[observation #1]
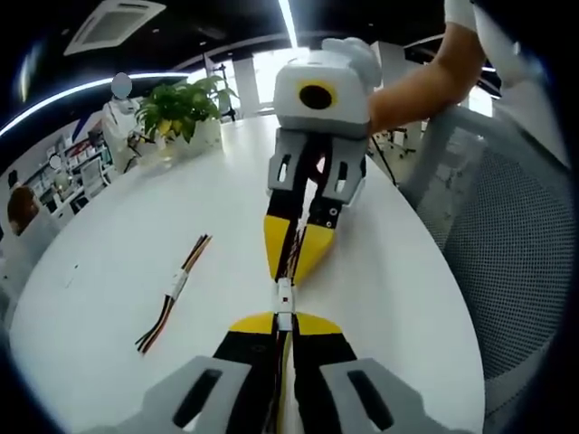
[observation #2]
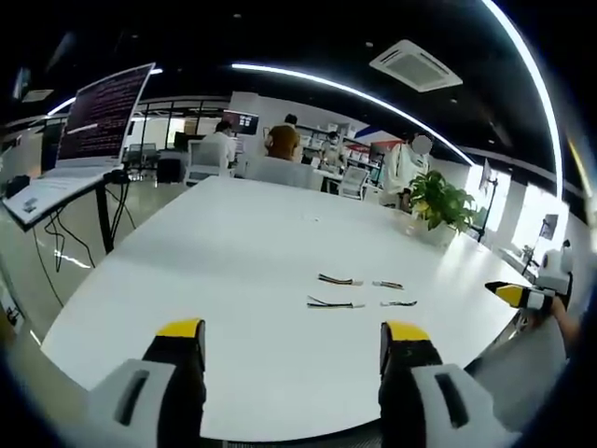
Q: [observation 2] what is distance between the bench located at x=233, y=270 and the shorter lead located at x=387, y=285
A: 31.2 cm.
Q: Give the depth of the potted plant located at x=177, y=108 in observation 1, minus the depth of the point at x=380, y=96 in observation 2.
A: -277.5 cm.
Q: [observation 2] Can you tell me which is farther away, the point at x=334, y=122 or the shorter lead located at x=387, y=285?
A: The point at x=334, y=122.
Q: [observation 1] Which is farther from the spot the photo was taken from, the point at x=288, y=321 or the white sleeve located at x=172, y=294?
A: The white sleeve located at x=172, y=294.
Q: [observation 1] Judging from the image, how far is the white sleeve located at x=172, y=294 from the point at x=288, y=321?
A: 11.8 cm.
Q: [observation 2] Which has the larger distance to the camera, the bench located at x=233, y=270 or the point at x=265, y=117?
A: The point at x=265, y=117.
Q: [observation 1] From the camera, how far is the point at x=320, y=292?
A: 15.0 cm.
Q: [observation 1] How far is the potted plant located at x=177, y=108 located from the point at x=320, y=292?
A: 66.4 cm.
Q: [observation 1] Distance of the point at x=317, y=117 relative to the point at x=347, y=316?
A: 15.3 cm.
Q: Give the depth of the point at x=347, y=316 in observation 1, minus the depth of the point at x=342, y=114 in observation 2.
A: -497.5 cm.
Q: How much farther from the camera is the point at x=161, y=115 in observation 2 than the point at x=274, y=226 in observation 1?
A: 359.2 cm.
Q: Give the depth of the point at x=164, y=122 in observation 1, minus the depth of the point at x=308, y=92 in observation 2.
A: -385.0 cm.
